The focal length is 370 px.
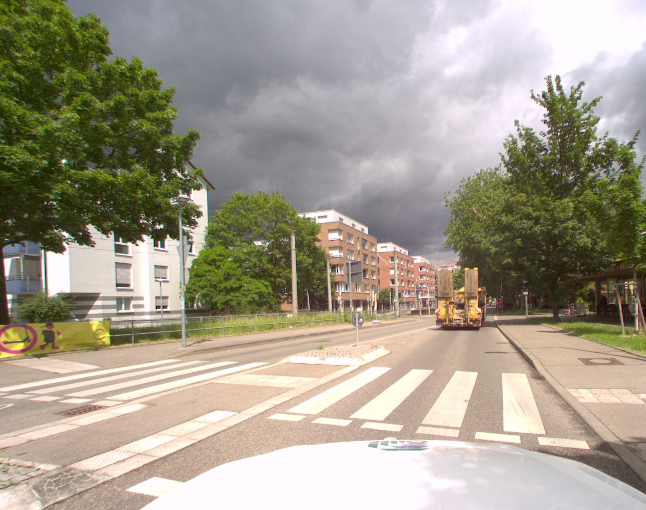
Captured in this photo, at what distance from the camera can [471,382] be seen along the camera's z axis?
656 centimetres

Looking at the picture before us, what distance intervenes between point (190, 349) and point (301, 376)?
21.9 ft

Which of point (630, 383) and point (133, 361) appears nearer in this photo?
point (630, 383)

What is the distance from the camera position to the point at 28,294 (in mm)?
28626

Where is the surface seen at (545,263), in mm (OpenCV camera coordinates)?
(16179, 500, 24287)

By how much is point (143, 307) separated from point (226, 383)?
98.3 feet

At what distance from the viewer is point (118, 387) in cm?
795

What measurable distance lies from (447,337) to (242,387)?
11.3 metres

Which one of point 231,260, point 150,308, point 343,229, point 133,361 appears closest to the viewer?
point 133,361

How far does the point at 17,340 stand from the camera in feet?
39.4

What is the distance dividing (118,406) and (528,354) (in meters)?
9.11

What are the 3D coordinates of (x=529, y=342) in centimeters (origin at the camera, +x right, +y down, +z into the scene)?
(703, 288, 1117)

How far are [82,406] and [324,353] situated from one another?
17.7 feet

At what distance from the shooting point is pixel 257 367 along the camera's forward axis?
9.51 m

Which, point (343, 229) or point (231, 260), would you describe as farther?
point (343, 229)

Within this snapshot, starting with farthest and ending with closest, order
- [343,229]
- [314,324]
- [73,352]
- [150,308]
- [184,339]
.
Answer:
[343,229] > [150,308] > [314,324] > [184,339] > [73,352]

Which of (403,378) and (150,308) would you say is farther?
(150,308)

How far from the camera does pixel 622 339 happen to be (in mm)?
9990

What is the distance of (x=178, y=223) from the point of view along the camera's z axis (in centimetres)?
1832

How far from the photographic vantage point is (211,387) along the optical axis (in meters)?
7.23

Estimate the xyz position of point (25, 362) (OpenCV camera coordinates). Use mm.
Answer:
(-8035, 3026, 11614)

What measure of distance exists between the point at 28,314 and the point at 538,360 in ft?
104

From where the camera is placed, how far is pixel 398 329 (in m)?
21.6
